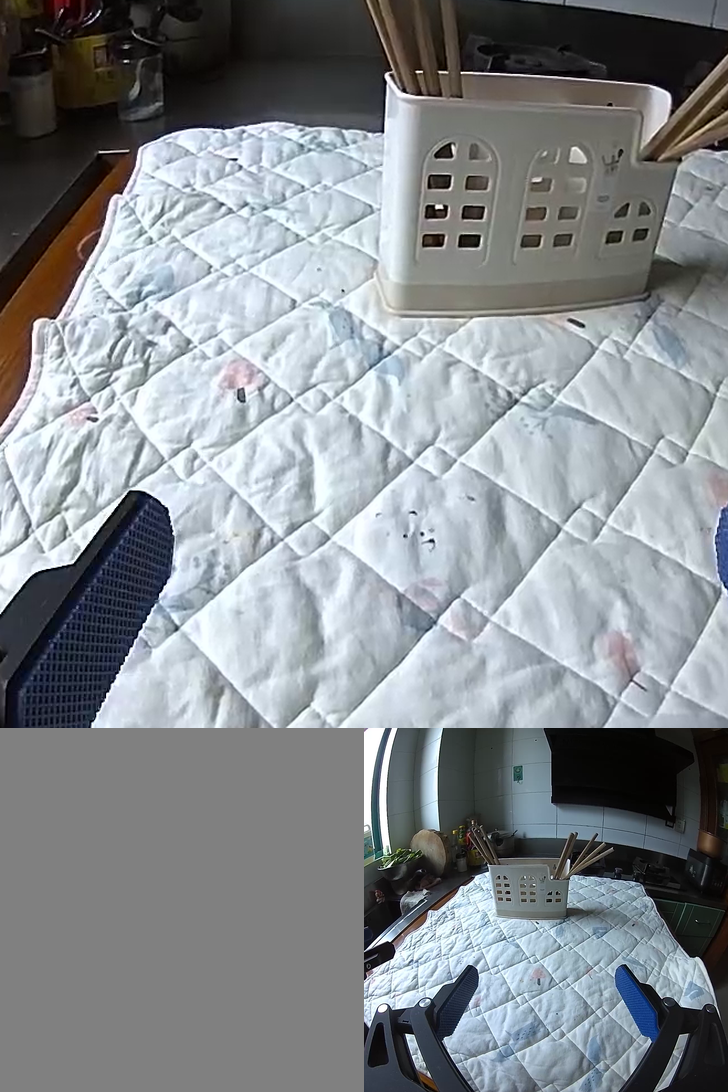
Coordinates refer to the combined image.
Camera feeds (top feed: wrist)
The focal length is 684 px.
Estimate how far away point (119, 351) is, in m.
0.367
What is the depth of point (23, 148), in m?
0.707
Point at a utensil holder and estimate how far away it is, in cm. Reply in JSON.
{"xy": [518, 196], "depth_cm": 40.1}
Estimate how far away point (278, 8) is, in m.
1.112
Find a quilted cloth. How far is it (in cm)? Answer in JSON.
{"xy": [438, 533], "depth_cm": 28.9}
